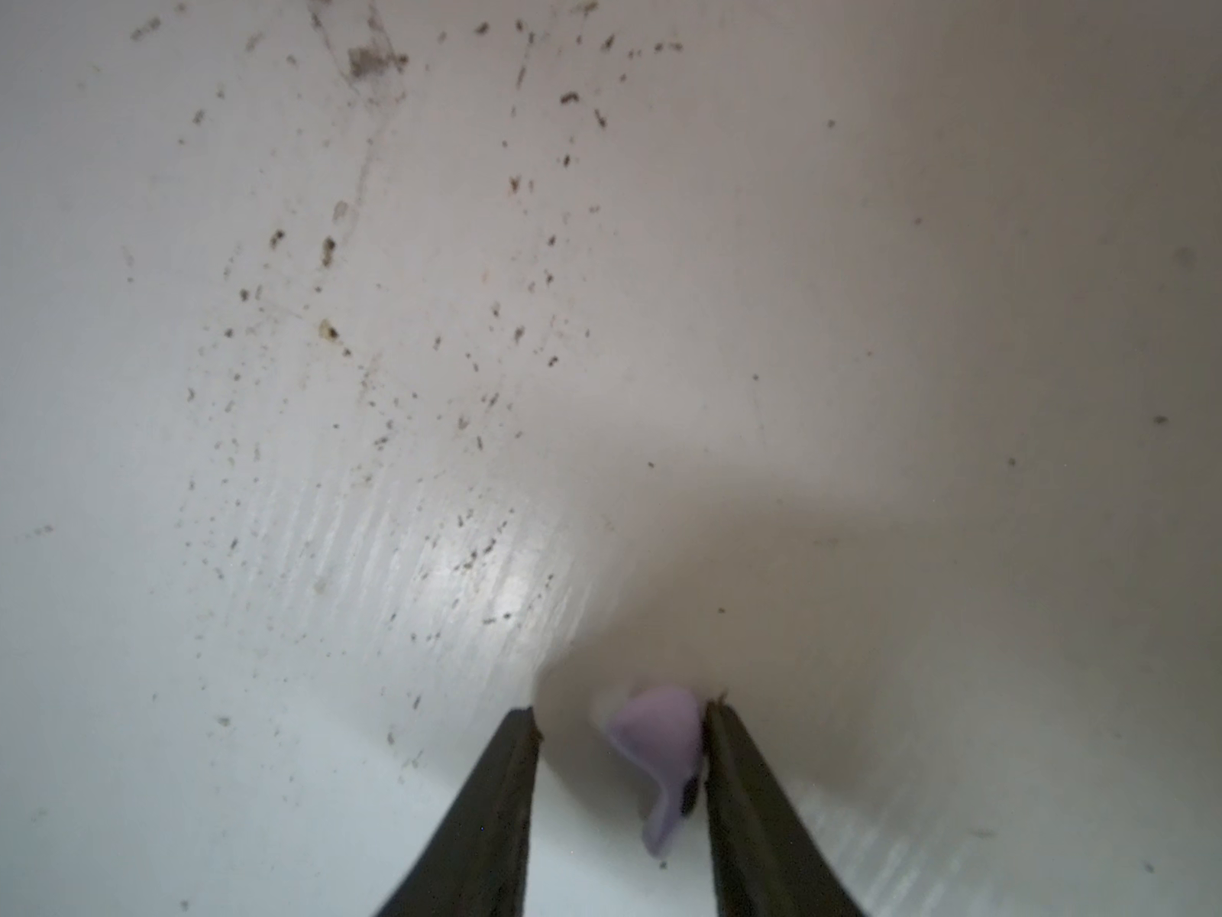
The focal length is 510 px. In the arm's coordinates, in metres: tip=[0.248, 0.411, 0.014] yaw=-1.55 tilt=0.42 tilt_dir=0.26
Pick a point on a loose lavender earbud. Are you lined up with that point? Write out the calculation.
Loose lavender earbud: at (659, 738)
Spot straight below the gripper: (611, 738)
Gap right in the picture ~ 0.009 m
Gap up in the picture ~ 0.002 m
Picture right, in the arm's axes = (cos(yaw), sin(yaw)) = (cos(-1.55), sin(-1.55)) = (0.021, -1.000)
Picture up, in the arm's axes = (-sin(yaw), cos(yaw)) = (1.000, 0.021)
Move = gap right * picture right + gap up * picture up = 0.009 * (0.021, -1.000) + 0.002 * (1.000, 0.021) = (0.002, -0.009) m
New position = tip + move = (0.248, 0.411) + (0.002, -0.009) = (0.250, 0.402) m
Distance to move = sqrt(0.002**2 + (-0.009)**2) = 0.009 m
Lined up (within 0.02 m)? 0.009 < 0.02, so yes
